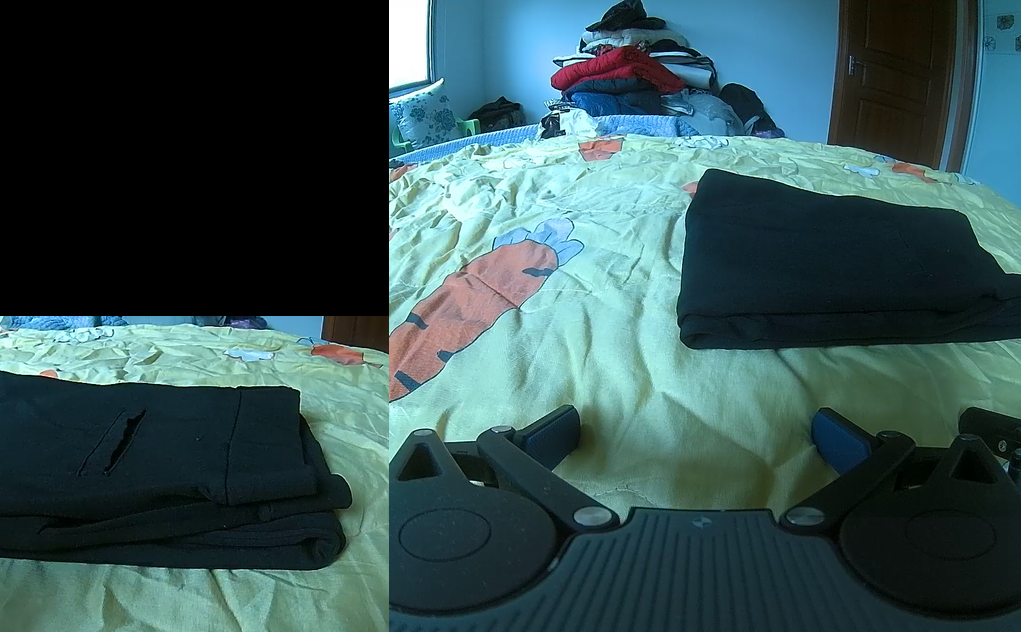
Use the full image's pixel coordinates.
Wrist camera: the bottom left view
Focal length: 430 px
For this image, determine the depth of pixel column 114, row 345. Measure in cm.
Answer:
59.3 centimetres.
Which one is farther, camera-wise: pixel column 387, row 540 or pixel column 115, row 389?
Answer:
Pixel column 115, row 389.
30 centimetres — is pixel column 41, row 575 closer than that to the camera? Yes or no?
Answer:
Yes.
